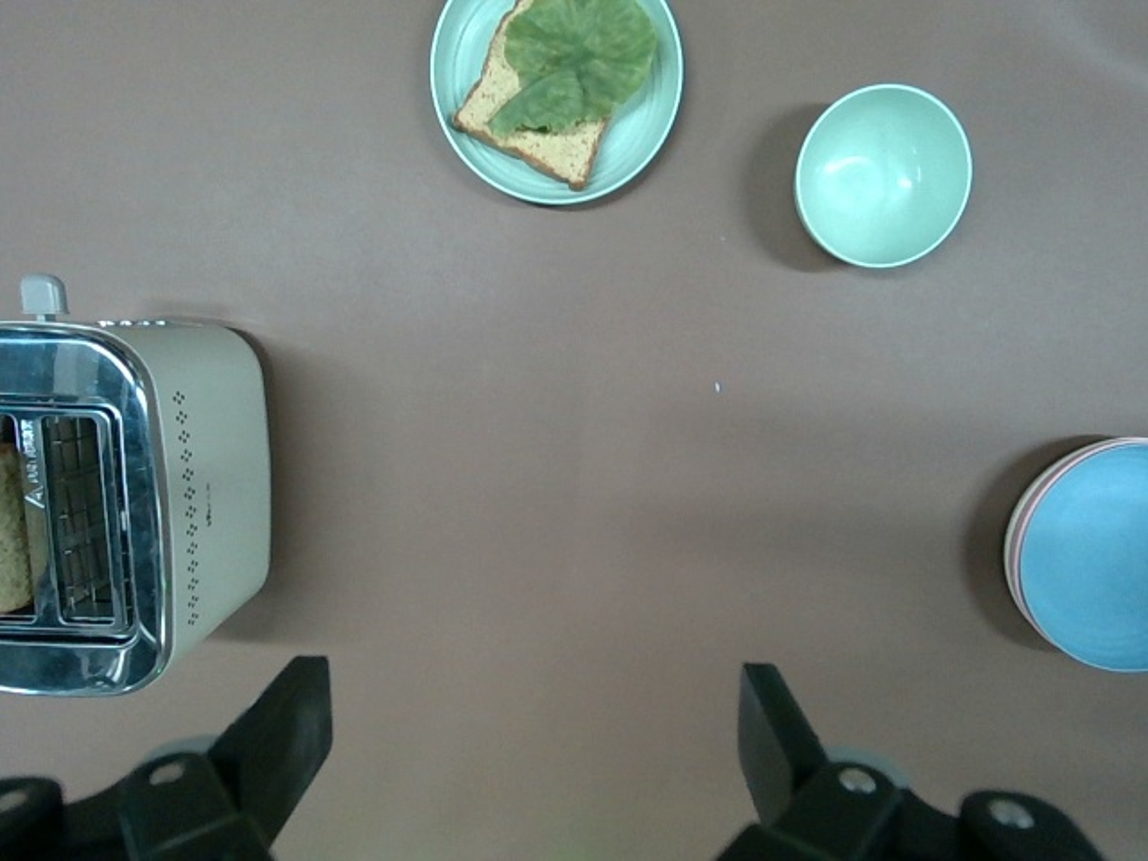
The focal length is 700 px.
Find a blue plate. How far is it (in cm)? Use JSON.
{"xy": [1078, 537], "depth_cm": 60.6}
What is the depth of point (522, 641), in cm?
64.8
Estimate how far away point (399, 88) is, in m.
0.568
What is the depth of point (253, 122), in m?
0.572
